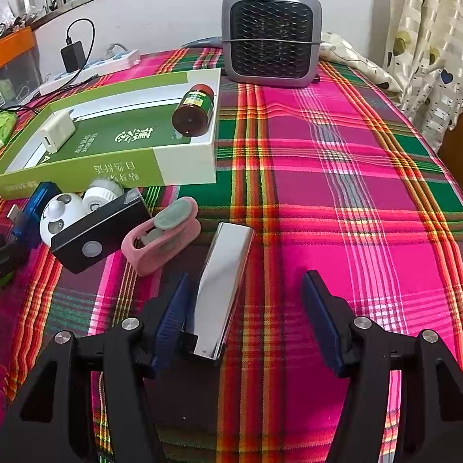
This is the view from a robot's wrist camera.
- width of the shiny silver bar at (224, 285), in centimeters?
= 1.9
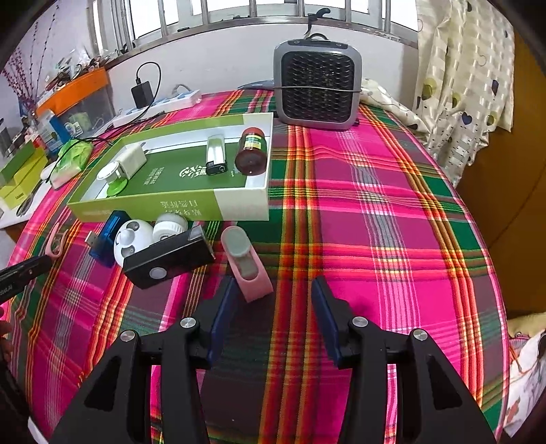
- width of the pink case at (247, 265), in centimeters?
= 1.8
